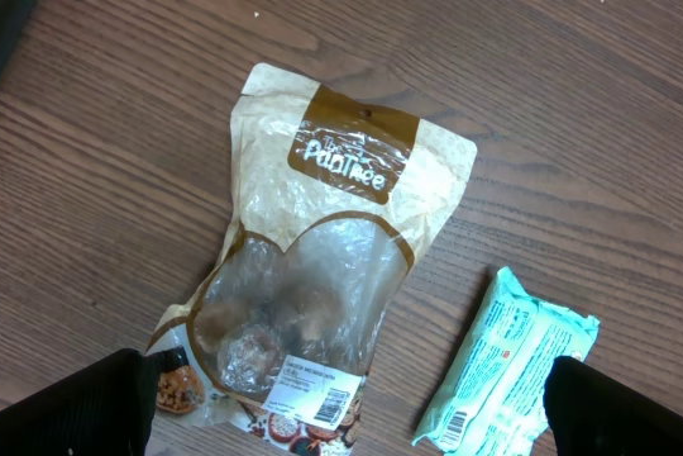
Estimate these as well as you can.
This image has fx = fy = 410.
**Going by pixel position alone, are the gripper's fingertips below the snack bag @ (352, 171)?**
Yes

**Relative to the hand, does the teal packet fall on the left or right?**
Right

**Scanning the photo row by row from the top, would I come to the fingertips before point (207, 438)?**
Yes

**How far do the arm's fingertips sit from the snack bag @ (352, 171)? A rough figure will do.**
Around 172 mm

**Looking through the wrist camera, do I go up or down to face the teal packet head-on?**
Down

